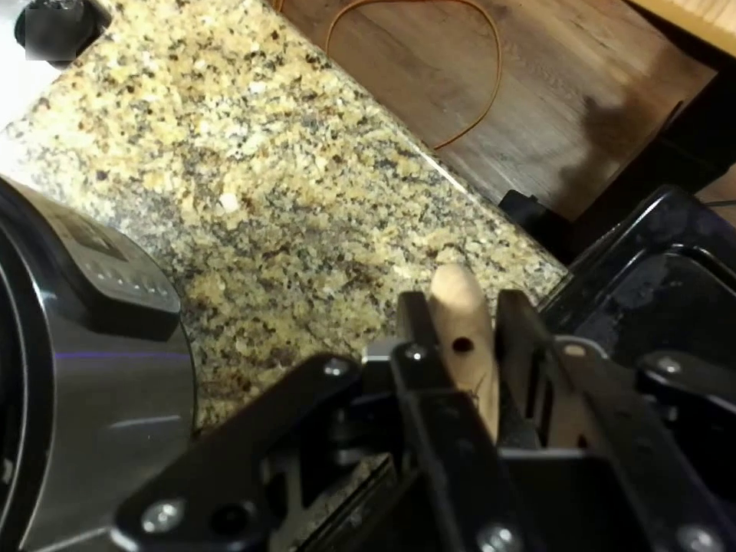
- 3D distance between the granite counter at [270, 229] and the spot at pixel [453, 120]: 1012 millimetres
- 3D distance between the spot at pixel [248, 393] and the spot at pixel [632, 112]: 1219 millimetres
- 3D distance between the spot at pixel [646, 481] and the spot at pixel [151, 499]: 73 millimetres
